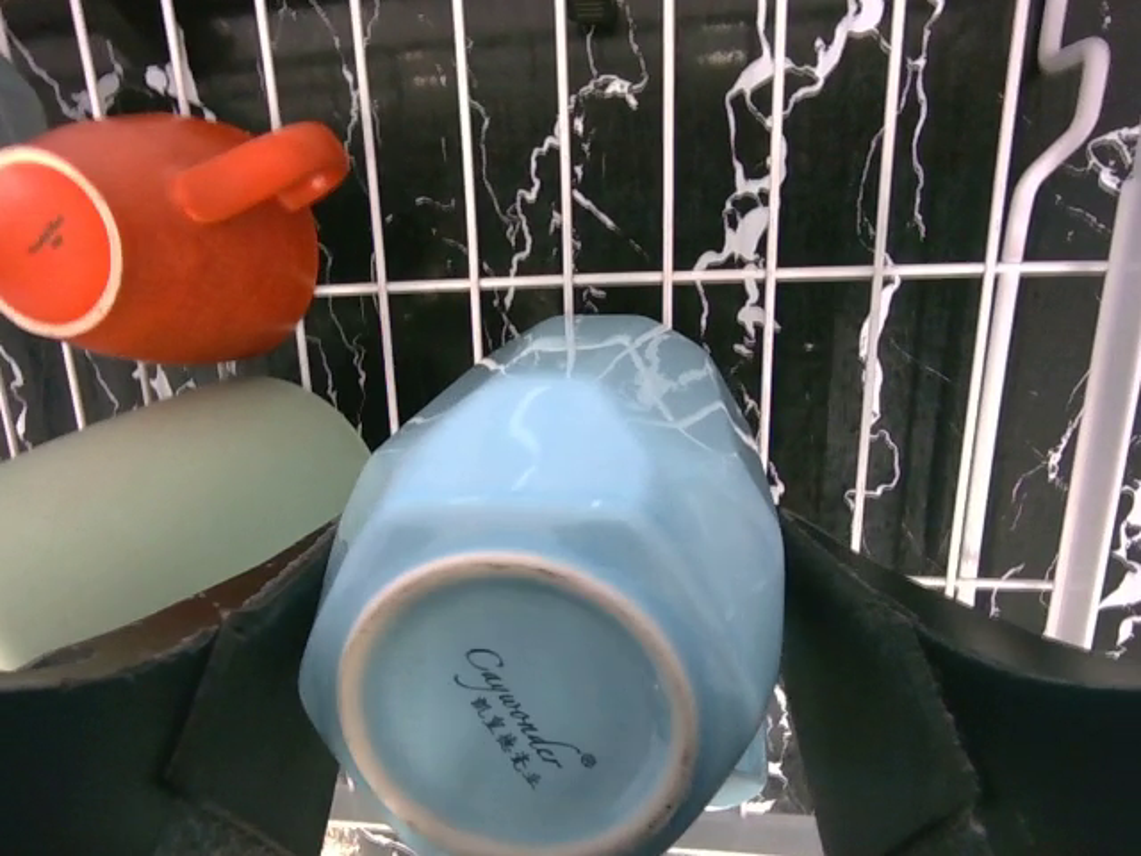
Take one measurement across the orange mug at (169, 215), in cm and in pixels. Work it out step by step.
True size ≈ 5.9 cm
Opposite edges: (160, 362), (176, 115)
Size in pixels = sqrt((176 - 160)^2 + (362 - 115)^2) = 248 px
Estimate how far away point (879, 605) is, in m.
0.09
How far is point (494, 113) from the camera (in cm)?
21.9
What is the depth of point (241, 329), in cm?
17.7
